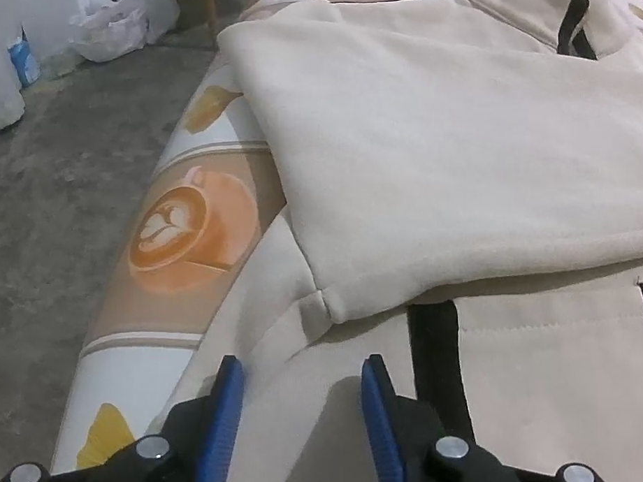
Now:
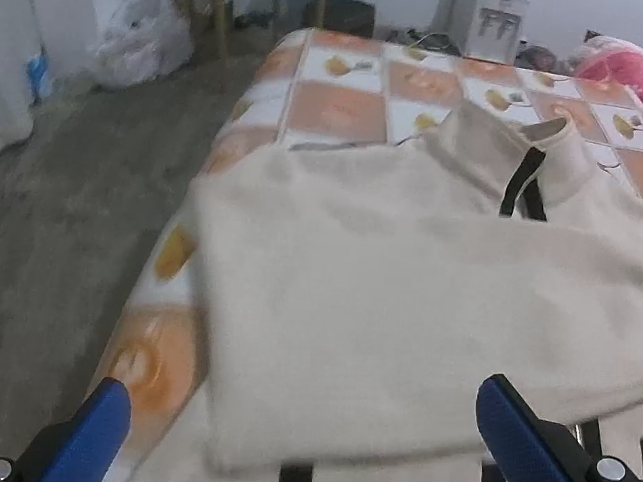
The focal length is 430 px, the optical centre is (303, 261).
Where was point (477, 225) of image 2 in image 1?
[546, 61]
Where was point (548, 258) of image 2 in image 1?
[620, 94]
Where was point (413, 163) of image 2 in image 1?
[459, 14]
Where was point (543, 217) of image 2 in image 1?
[601, 62]
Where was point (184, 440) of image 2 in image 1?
[264, 283]
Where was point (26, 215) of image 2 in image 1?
[24, 193]
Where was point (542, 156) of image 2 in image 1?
[585, 3]
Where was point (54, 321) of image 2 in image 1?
[64, 293]
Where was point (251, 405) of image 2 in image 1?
[355, 224]
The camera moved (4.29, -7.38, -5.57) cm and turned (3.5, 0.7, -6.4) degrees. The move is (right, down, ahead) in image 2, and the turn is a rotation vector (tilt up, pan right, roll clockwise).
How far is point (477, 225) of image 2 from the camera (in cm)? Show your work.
Same point in image 1: (546, 61)
Lens distortion: too large to triangulate
Depth by eye ≈ 29.6 cm
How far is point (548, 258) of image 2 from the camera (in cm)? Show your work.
Same point in image 1: (620, 94)
Lens distortion: too large to triangulate
Depth by eye ≈ 28.3 cm
